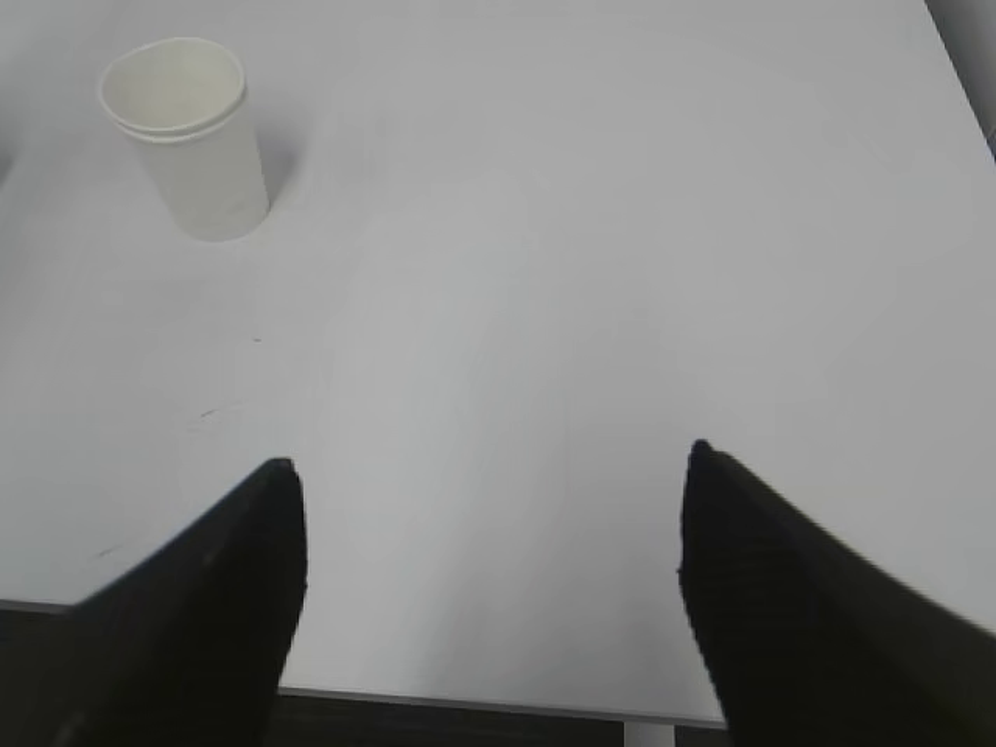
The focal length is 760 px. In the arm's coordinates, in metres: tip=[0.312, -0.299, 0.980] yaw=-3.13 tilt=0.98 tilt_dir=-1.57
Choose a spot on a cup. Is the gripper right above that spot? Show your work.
Cup: pixel (184, 136)
Where the gripper would land: (473, 696)
Gap right in the image ≈ -0.141 m
Gap up in the image ≈ 0.241 m
Image right, in the arm's axes = (cos(yaw), sin(yaw)) = (cos(-3.13), sin(-3.13)) = (-1.000, -0.012)
Image up, in the arm's axes = (-sin(yaw), cos(yaw)) = (0.012, -1.000)
Move = gap right * image right + gap up * image up = -0.141 * (-1.000, -0.012) + 0.241 * (0.012, -1.000) = (0.144, -0.239) m
Goal = tip + move = (0.312, -0.299) + (0.144, -0.239) = (0.456, -0.538) m
Length of the move = sqrt(0.144^2 + (-0.239)^2) = 0.279 m
Lined up (within 0.02 m)? 0.279 >= 0.02, so no
